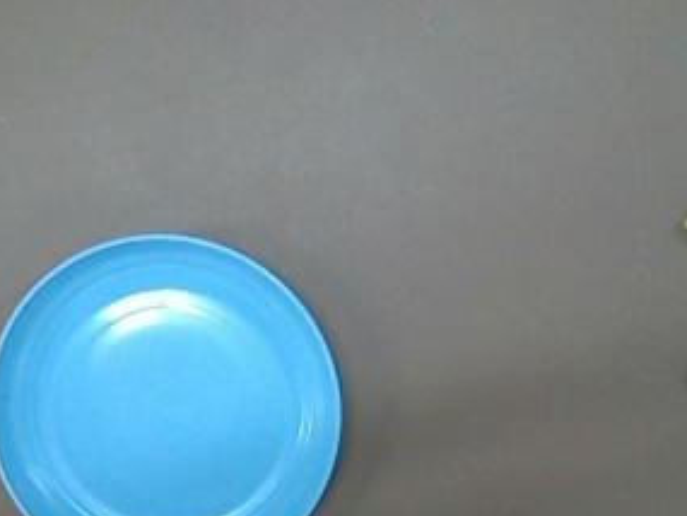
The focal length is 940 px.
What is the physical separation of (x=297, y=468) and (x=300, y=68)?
8.76 inches

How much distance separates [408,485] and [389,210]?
0.158 metres

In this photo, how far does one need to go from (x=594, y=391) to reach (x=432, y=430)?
0.095 m

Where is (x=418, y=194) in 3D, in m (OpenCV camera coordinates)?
(0.041, -0.034, 0.537)

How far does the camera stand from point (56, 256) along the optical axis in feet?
1.731

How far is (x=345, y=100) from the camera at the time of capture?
1.759 ft

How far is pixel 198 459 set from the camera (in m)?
0.522

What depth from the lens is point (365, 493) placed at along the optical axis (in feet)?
1.753

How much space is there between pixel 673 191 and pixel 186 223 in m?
0.272

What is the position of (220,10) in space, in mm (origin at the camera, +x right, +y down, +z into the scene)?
(-69, -134, 533)

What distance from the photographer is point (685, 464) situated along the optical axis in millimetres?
543

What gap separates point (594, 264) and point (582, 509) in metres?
0.142

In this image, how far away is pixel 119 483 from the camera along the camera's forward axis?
1.703ft

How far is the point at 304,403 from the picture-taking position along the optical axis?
0.522 m

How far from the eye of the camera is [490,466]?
538 mm

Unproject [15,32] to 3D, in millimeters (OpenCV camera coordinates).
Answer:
(-183, -124, 528)

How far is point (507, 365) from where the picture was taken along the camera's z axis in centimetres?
53.9

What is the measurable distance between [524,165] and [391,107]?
8.0 centimetres
